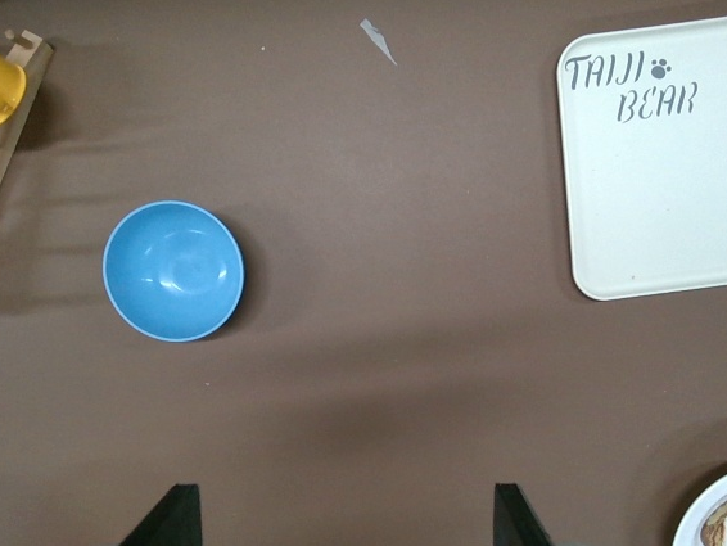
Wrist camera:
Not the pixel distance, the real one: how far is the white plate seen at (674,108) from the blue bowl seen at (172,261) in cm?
53.7 cm.

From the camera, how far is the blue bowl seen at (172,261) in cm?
51.2 cm.

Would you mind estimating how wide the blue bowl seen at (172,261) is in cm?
13.1 cm.

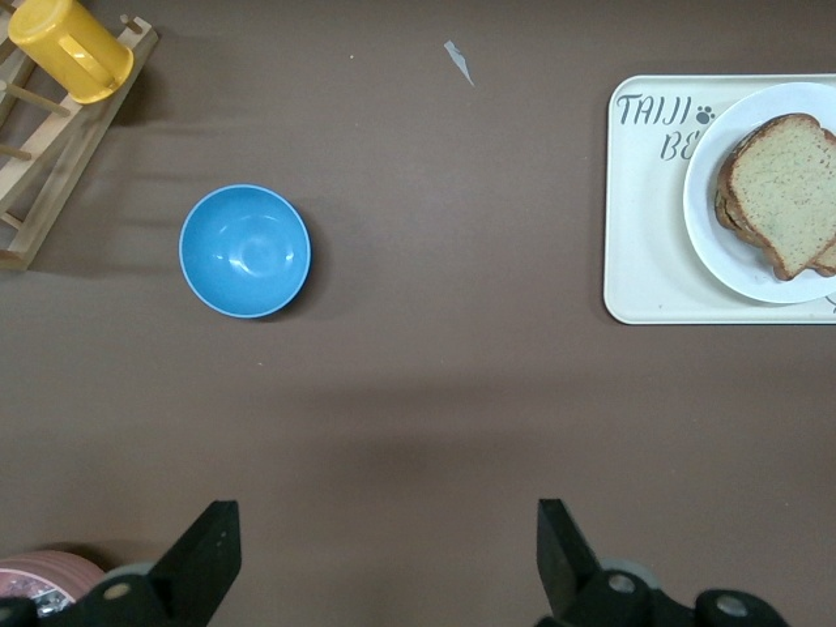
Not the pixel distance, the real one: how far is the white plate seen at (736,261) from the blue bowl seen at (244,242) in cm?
54.1 cm.

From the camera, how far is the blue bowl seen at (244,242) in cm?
55.2 cm.

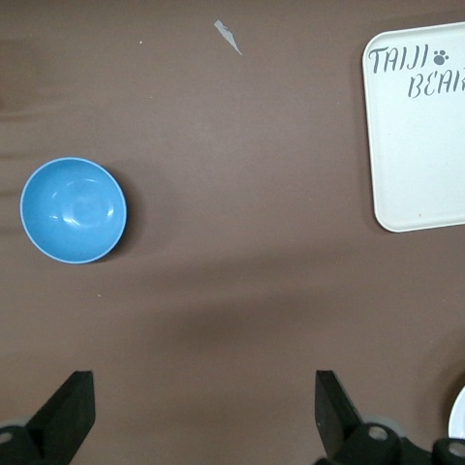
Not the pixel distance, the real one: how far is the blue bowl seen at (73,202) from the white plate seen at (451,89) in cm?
53.6 cm.

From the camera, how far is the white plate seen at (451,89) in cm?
50.1 cm.

